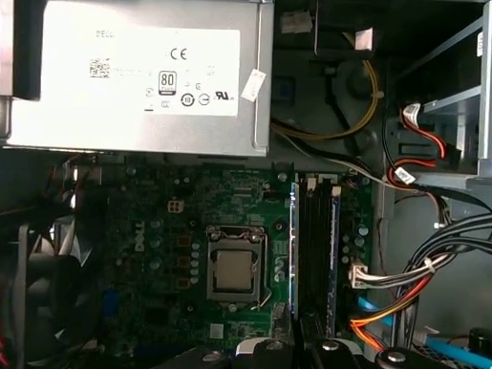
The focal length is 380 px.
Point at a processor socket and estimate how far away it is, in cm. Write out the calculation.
Location: (237, 248)
Opposite edges: (235, 302), (237, 226)
Size in the image = sqrt((237 - 235)**2 + (302 - 226)**2) = 76 px
Physical size ~ 6.5 cm
Depth = focal length * physical size / size in the image = 380 * 6.5 / 76 = 32.5 cm
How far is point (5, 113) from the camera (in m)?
0.185
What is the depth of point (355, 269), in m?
0.311
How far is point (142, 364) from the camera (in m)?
0.307
